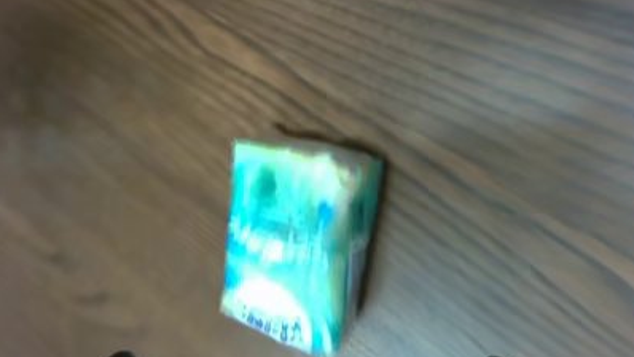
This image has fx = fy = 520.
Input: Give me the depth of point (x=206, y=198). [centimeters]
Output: Its depth is about 23.8 cm.
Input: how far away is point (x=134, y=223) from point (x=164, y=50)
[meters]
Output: Roughly 0.089 m in a straight line.
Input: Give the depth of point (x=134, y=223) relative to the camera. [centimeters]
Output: Somewhere near 26.3 cm.
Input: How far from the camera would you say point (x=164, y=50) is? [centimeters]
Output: I'd say 23.4 cm.
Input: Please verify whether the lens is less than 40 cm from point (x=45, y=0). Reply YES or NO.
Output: YES
